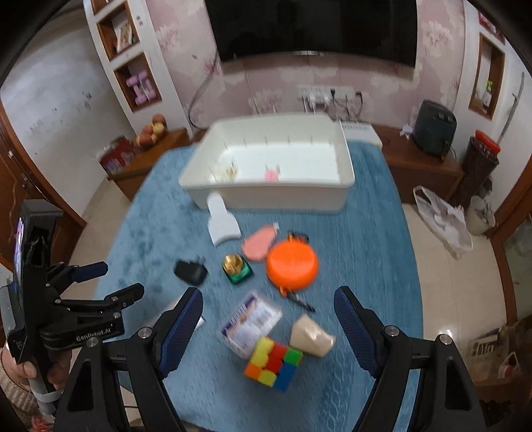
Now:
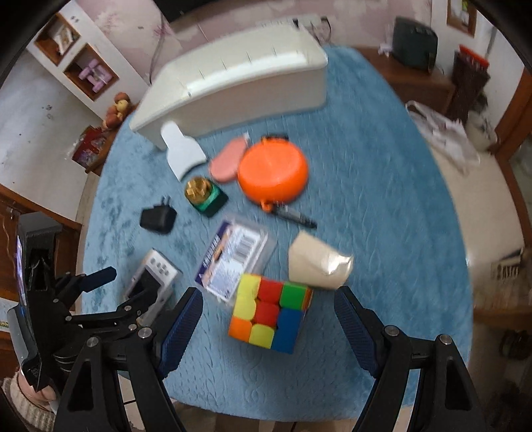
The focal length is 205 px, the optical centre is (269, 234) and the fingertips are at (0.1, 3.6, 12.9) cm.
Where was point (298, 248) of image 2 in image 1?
[299, 324]
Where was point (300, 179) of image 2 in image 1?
[311, 276]
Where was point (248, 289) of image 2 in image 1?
[264, 347]
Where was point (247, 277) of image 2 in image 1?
[263, 339]
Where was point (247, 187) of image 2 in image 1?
[272, 273]
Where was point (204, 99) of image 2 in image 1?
[250, 187]
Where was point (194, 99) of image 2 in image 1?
[241, 185]
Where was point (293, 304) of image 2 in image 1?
[292, 361]
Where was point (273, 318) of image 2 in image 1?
[277, 368]
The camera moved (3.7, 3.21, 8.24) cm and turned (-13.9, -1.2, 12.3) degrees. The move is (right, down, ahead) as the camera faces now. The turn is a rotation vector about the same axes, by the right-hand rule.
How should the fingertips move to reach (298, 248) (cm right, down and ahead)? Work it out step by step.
Same point in image 1: (299, 324)
Lens distortion: too large to triangulate
Depth by eye: about 18.1 cm
Right of the camera = (x - centre x) * depth / focal length = (298 - 269) * 18.1 / 205 = 2.6 cm
Down from the camera = (y - centre y) * depth / focal length = (248 - 234) * 18.1 / 205 = 1.2 cm
Offset = (right, down, depth) - fingertips = (2.6, 1.2, 18.1) - (0.1, 3.6, 12.9) = (2.5, -2.4, 5.2) cm
Between the fingers? no
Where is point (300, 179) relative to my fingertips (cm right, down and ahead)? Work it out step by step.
Same point in image 1: (311, 276)
Lens distortion: too large to triangulate
Depth by eye: about 19.3 cm
Right of the camera: about 3.0 cm
Down from the camera: about -5.4 cm
Offset = (right, down, depth) - fingertips = (3.0, -5.4, 19.3) - (0.1, 3.6, 12.9) = (2.9, -9.0, 6.4) cm
Between the fingers? no
